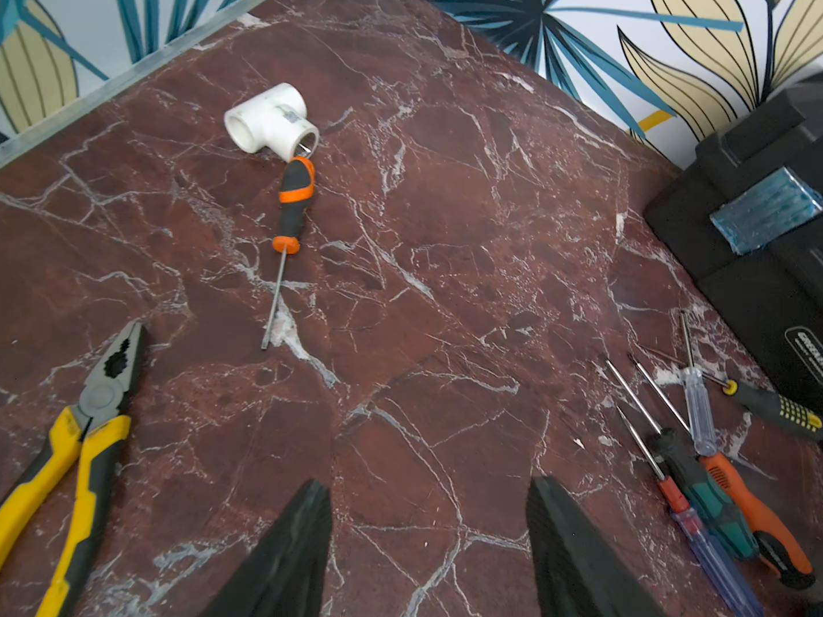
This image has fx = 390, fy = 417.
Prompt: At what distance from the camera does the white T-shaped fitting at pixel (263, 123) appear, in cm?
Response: 31.8 cm

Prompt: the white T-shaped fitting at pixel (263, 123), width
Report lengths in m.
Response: 0.062 m

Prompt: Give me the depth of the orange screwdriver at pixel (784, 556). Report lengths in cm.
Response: 30.0 cm

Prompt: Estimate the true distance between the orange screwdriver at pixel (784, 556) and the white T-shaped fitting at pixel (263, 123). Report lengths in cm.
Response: 52.4 cm

